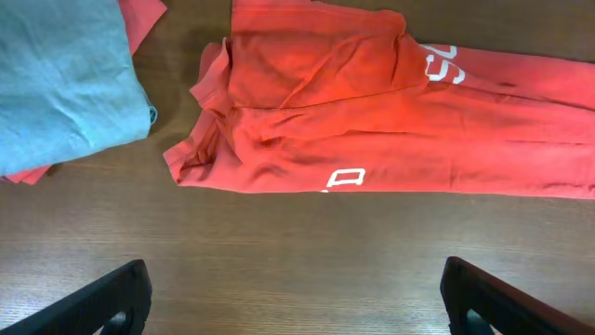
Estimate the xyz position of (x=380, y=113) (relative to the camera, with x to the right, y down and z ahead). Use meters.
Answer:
(0.087, -0.058, 0.322)

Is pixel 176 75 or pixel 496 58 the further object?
pixel 496 58

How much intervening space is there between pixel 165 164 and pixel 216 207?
7.0 centimetres

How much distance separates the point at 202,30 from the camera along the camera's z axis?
325 millimetres

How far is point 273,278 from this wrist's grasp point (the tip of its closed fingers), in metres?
0.25

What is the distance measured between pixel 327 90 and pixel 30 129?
25.8 cm

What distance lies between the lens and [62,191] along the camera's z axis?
302 mm

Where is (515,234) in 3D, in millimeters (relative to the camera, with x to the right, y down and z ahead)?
(270, 83, 373)

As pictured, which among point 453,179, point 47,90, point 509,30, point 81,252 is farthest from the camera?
point 509,30

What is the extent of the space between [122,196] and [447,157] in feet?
1.19

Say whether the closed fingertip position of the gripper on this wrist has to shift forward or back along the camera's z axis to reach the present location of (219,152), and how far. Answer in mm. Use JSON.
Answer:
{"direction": "forward", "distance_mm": 200}

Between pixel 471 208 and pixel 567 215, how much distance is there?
13.7 centimetres

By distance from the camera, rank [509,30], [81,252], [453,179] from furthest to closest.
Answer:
[509,30] > [453,179] > [81,252]

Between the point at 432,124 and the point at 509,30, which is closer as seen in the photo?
the point at 432,124

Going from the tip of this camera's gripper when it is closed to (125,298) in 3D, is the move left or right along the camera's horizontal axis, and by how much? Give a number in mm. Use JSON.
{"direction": "left", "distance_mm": 47}

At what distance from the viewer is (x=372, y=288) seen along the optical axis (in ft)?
1.13

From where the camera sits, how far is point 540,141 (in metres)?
0.36

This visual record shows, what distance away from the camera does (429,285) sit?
0.35 metres

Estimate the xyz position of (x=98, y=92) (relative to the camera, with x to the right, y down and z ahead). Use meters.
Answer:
(-0.179, -0.067, 0.267)

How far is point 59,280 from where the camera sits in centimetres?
30.0

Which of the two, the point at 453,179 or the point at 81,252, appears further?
the point at 453,179

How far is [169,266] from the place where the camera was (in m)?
0.32

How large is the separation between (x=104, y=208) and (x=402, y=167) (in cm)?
32.2

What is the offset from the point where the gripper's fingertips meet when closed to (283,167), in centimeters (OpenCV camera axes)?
(-1.6, -3.4, 22.5)

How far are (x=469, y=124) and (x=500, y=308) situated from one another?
0.32 metres

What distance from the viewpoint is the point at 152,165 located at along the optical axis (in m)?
0.32

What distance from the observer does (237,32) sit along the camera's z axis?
32.5 centimetres
